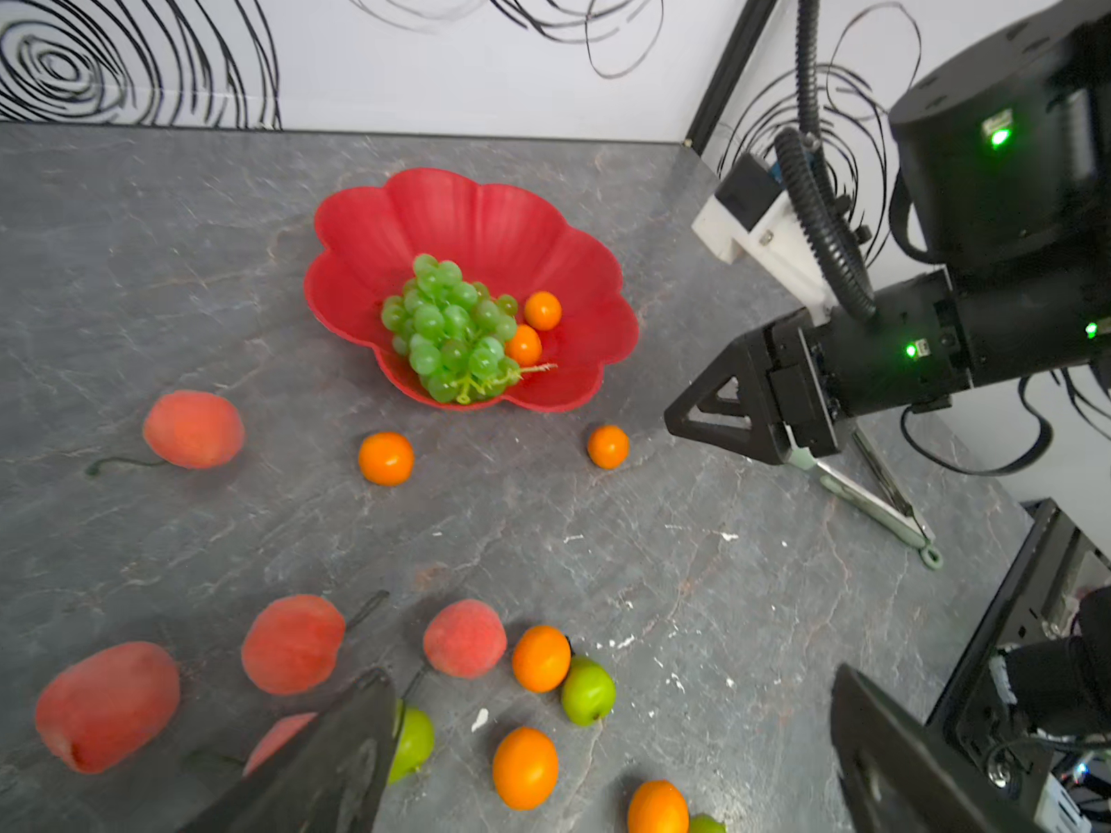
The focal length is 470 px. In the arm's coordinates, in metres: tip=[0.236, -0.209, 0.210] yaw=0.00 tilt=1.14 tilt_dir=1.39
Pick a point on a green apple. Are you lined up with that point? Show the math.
Green apple: pixel (588, 686)
Spot straight below the gripper: (471, 759)
Gap right in the picture ≈ 0.056 m
Gap up in the picture ≈ 0.031 m
Picture right, in the arm's axes = (cos(yaw), sin(yaw)) = (cos(0.00), sin(0.00)) = (1.000, 0.000)
Picture up, in the arm's axes = (-sin(yaw), cos(yaw)) = (0.000, 1.000)
Move = gap right × picture right + gap up × picture up = 0.056 × (1.000, 0.000) + 0.031 × (0.000, 1.000) = (0.056, 0.031) m
Goal = tip + move = (0.236, -0.209) + (0.056, 0.031) = (0.292, -0.178) m
Distance to move = √(0.056² + 0.031²) = 0.064 m
Lined up (within 0.02 m)? 0.064 ≥ 0.02, so no
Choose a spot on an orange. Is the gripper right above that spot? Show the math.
Orange: pixel (528, 756)
Spot straight below the gripper: (471, 759)
Gap right in the picture ≈ 0.025 m
Gap up in the picture ≈ 0.000 m
Picture right, in the arm's axes = (cos(yaw), sin(yaw)) = (cos(0.00), sin(0.00)) = (1.000, 0.000)
Picture up, in the arm's axes = (-sin(yaw), cos(yaw)) = (0.000, 1.000)
Move = gap right × picture right + gap up × picture up = 0.025 × (1.000, 0.000) + 0.000 × (0.000, 1.000) = (0.025, 0.000) m
Goal = tip + move = (0.236, -0.209) + (0.025, 0.000) = (0.261, -0.209) m
Distance to move = √(0.025² + 0.000²) = 0.025 m
Lined up (within 0.02 m)? 0.025 ≥ 0.02, so no
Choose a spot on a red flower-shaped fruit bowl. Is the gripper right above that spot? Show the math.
Red flower-shaped fruit bowl: pixel (487, 227)
Spot straight below the gripper: (471, 759)
Gap right in the picture ≈ -0.055 m, ignoring height (the point only appears right of the landing spot because of the viewpoint)
Gap up in the picture ≈ 0.391 m
Picture right, in the arm's axes = (cos(yaw), sin(yaw)) = (cos(0.00), sin(0.00)) = (1.000, 0.000)
Picture up, in the arm's axes = (-sin(yaw), cos(yaw)) = (0.000, 1.000)
Move = gap right × picture right + gap up × picture up = -0.055 × (1.000, 0.000) + 0.391 × (0.000, 1.000) = (-0.055, 0.391) m
Goal = tip + move = (0.236, -0.209) + (-0.055, 0.391) = (0.181, 0.182) m
Distance to move = √((-0.055)² + 0.391²) = 0.395 m
Lined up (within 0.02 m)? 0.395 ≥ 0.02, so no
